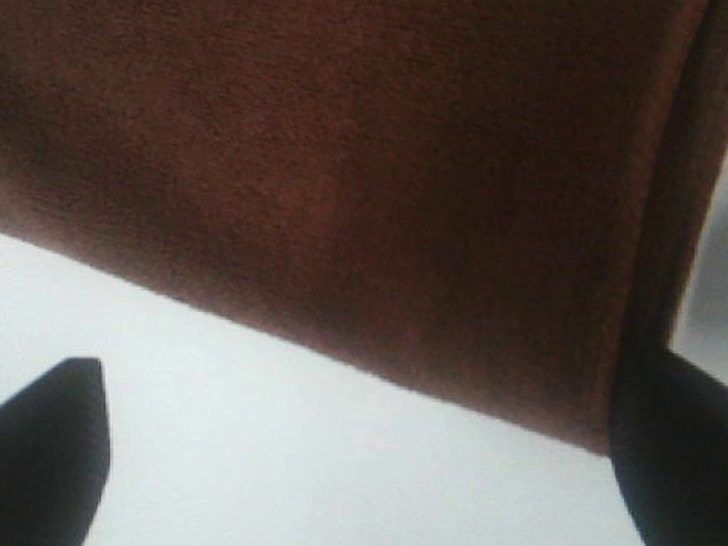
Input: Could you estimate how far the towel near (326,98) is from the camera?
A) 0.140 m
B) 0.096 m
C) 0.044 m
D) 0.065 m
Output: A
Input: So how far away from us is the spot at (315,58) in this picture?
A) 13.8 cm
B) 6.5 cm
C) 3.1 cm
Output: A
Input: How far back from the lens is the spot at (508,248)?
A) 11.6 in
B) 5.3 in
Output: B
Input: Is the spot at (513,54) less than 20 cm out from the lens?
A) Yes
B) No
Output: A
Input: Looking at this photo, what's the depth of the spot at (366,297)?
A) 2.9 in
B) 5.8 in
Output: B
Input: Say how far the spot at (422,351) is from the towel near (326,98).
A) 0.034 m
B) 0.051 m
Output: B
